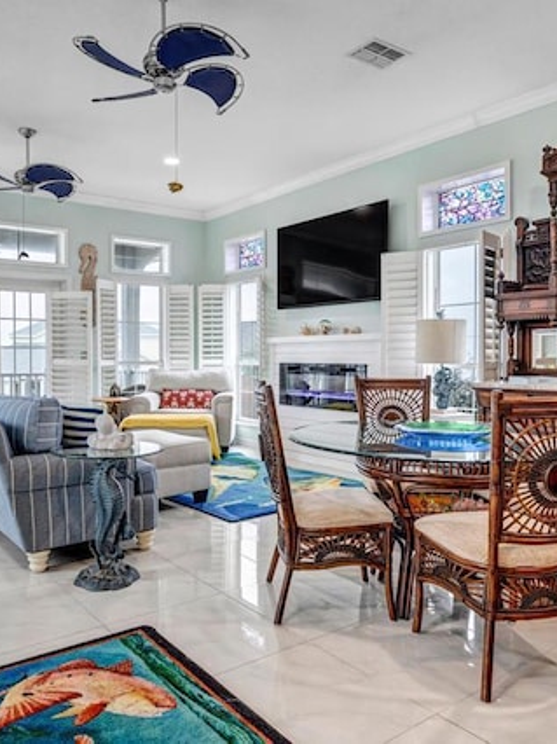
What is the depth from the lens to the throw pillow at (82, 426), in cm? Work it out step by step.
Edges: (81, 405), (81, 447)
Actual size across the view ≈ 25.5 cm
Size in the image = 447 - 405 = 42 px
Focal length ≈ 610 px
Depth = focal length × actual size / size in the image = 610 × 25.5 / 42 = 370.4 cm
